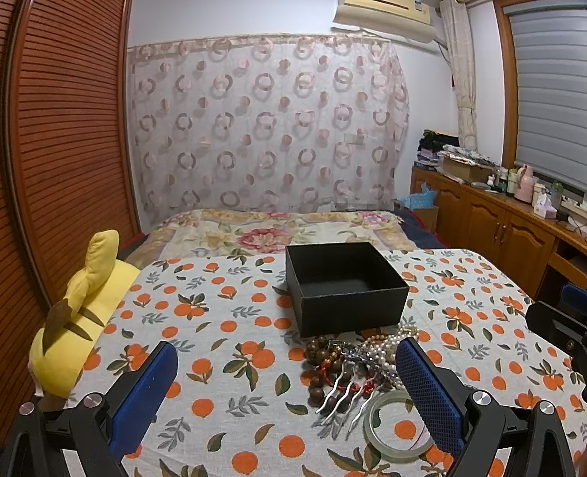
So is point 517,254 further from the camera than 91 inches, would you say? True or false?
False
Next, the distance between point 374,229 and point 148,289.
I get 48.4 inches.
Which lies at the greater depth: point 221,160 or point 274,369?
Point 221,160 is the farther one.
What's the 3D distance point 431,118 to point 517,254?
59.1 inches
